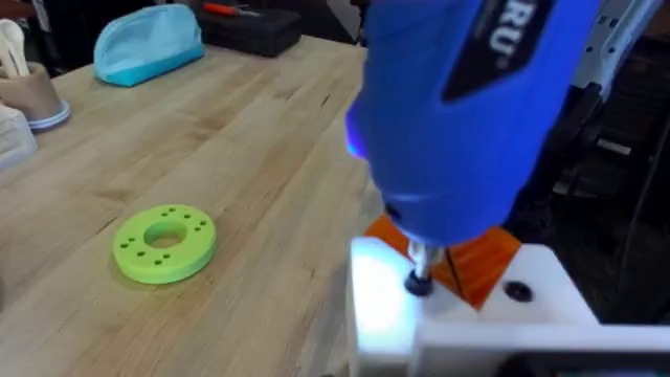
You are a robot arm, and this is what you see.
- Point (89,212): less than 22 centimetres from camera? Write 1 for yes and 0 for no.
- 0
- At what distance from the camera does point (308,141) appear?
- Approximately 54.8 centimetres.
- Does point (126,38) sit beyond the 130 centimetres mark from the camera? Write 1 for yes and 0 for no.
- 0
- How do point (430,187) and point (610,182) compare, which is closer to the camera?
- Point (430,187).
- How far from the camera would you say point (353,167) is?
- Approximately 51.1 centimetres.
- From point (610,182), how far is point (430,187)?
- Approximately 194.8 centimetres.
